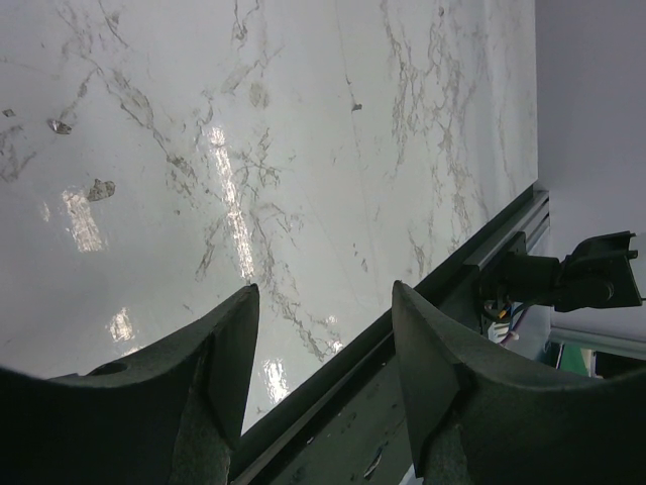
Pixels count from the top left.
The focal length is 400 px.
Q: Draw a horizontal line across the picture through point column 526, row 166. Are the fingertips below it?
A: yes
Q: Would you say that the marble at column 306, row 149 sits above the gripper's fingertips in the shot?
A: yes
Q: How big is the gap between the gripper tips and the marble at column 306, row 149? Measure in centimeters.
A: 11.3
